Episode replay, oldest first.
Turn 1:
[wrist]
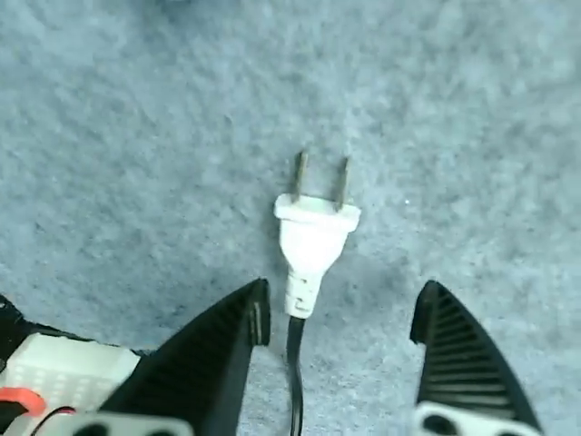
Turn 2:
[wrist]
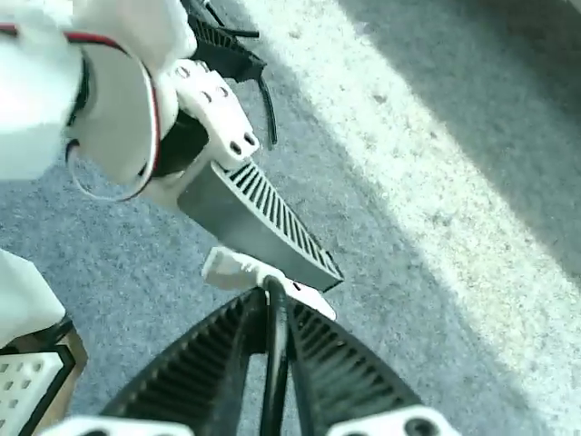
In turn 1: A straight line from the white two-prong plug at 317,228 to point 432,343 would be 42 mm long.
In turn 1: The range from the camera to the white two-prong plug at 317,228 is 116 mm.
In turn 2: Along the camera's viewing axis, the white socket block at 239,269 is 154 mm out.
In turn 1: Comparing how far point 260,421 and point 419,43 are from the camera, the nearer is point 419,43.
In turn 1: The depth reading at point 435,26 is 89 mm.
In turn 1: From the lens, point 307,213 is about 115 mm away.
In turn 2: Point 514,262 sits 300 mm from the camera.
